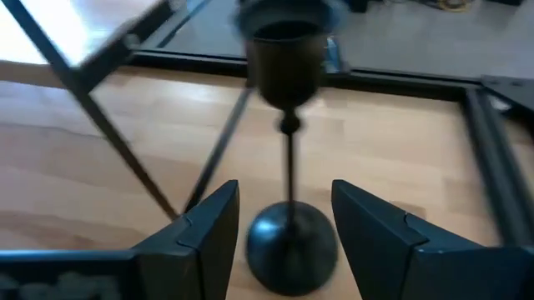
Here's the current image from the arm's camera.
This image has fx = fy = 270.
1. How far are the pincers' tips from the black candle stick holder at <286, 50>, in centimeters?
5.8 centimeters in a straight line.
